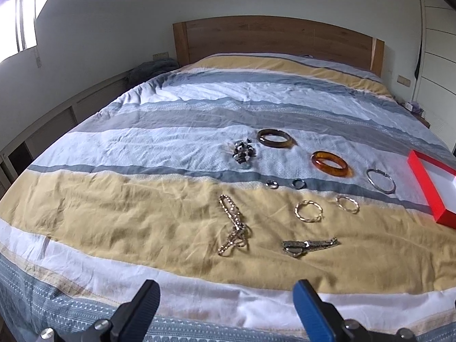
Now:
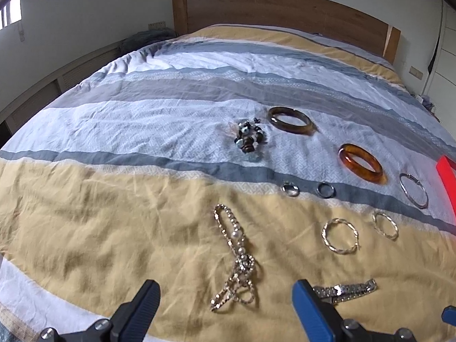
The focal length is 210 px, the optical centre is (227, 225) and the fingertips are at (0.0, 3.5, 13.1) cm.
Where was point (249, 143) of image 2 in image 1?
[243, 156]
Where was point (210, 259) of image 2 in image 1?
[217, 226]
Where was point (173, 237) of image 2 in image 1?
[192, 215]
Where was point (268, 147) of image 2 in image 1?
[256, 159]
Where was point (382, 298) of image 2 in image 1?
[344, 250]
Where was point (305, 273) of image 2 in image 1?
[282, 233]
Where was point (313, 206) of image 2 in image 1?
[287, 194]
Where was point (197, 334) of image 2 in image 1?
[209, 272]
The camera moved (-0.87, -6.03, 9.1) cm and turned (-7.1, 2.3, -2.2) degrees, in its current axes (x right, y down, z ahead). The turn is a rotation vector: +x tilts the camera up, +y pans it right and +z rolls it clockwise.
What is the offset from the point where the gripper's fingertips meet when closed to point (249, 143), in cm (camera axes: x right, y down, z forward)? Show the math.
Same point in image 1: (243, 156)
Lens distortion: small
Without the rotation = (243, 156) rotated by (7.1, -2.3, 2.2) degrees = (238, 127)
Shift in y = 127 - 143 = -16 px
Pixels from centre = 127 - 225 = -98 px
Depth = (focal length * move down - pixels from centre * move ahead) / shift = (210 * (-6.03) - (-98) * 9.1) / (-16) = (-1266.3 - (-891.8)) / (-16) = -374.5 / (-16) = 23.4 cm
Right of the camera ~ 2.7 cm
Down from the camera ~ -9.8 cm
From the fingertips = (right, down, depth) - fingertips = (2.7, -9.8, 23.4) - (0.0, 3.5, 13.1) = (2.7, -13.3, 10.3) cm
Between the fingers? no
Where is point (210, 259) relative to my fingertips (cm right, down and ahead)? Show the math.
Same point in image 1: (217, 226)
Lens distortion: small
Without the rotation = (217, 226) rotated by (7.1, -2.3, 2.2) degrees = (209, 199)
Shift in y = 199 - 259 = -60 px
Pixels from centre = 199 - 225 = -26 px
Depth = (focal length * move down - pixels from centre * move ahead) / shift = (210 * (-6.03) - (-26) * 9.1) / (-60) = (-1266.3 - (-236.6)) / (-60) = -1029.7 / (-60) = 17.2 cm
Right of the camera = (x - centre x) * depth / focal length = (210 - 227) * 17.2 / 210 = -1.4 cm
Down from the camera = (y - centre y) * depth / focal length = (259 - 225) * 17.2 / 210 = 2.8 cm
From the fingertips = (right, down, depth) - fingertips = (-1.4, 2.8, 17.2) - (0.0, 3.5, 13.1) = (-1.4, -0.7, 4.1) cm
Between the fingers? no
